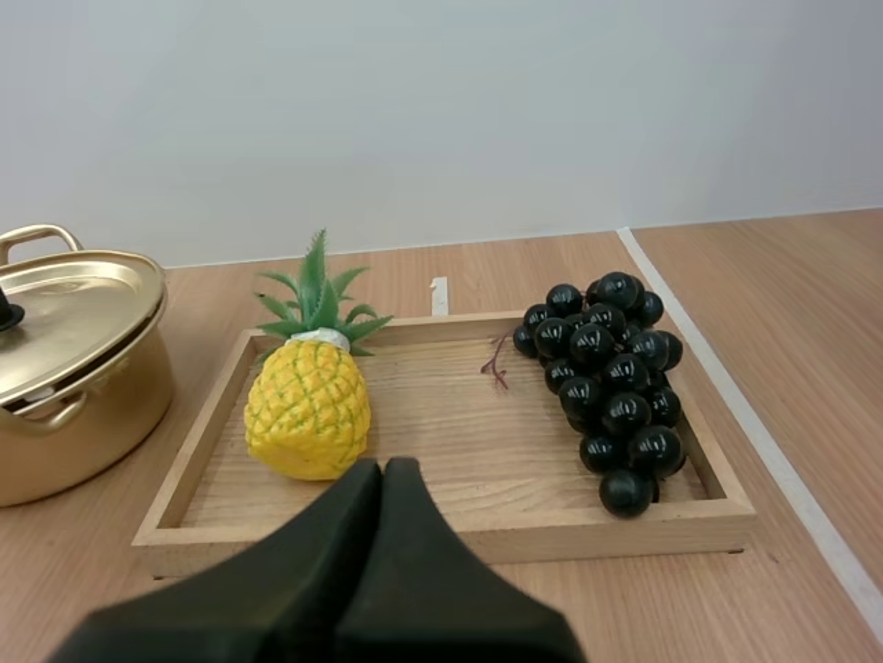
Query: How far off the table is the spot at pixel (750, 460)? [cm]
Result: 0.0 centimeters
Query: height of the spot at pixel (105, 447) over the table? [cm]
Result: 1.9 centimeters
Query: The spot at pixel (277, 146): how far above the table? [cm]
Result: 10.0 centimeters
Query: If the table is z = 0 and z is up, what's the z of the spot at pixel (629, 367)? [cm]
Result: 5.6 centimeters
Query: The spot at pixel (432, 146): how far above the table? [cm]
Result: 8.8 centimeters
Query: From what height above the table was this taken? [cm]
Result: 21.9 centimeters
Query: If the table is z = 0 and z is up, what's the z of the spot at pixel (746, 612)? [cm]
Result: 0.0 centimeters
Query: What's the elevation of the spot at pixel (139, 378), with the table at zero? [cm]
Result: 4.2 centimeters
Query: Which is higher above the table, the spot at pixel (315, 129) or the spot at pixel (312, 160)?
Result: The spot at pixel (315, 129)
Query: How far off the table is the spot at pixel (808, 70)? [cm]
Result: 11.9 centimeters
